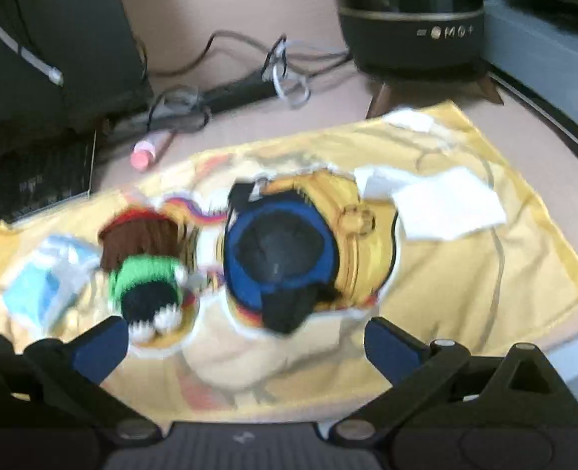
1. depth from camera for the surface at (335, 310)
I need it in cm. A rough figure will do.
roughly 28 cm
2. camera to the surface at (8, 256) distance pls
I need it in cm. A rough figure will do.
roughly 40 cm
3. quick q: the surface at (77, 77) under 28 cm from the cam? (yes/no)
no
4. Find the depth of the surface at (373, 303). I need it in cm. A rough figure will do.
roughly 28 cm
